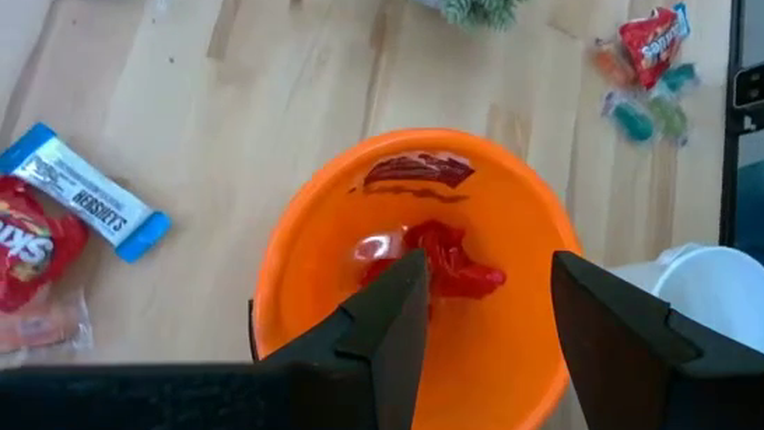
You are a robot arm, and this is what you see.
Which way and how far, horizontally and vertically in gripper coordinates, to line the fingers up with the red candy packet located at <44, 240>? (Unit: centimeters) Left 24.1cm; down 5.8cm
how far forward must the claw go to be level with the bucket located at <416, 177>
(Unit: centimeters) 15.9cm
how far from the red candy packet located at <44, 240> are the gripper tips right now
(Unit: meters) 0.281m
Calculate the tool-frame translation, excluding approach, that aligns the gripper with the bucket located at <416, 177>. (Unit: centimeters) Left 3.1cm; down 2.9cm
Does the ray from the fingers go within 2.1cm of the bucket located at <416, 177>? No
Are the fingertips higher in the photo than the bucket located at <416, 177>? No
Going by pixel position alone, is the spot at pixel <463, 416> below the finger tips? Yes
